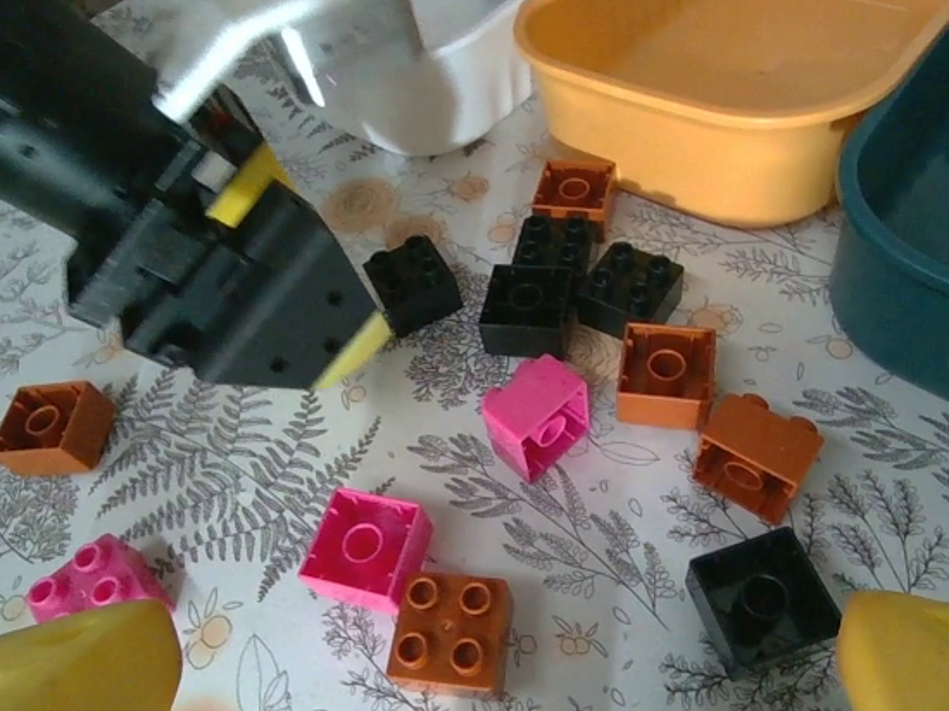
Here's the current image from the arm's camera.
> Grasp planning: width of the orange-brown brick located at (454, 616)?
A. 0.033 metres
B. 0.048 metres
A
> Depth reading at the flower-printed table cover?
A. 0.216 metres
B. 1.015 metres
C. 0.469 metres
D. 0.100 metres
A
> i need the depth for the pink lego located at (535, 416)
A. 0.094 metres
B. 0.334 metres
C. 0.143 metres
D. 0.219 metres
D
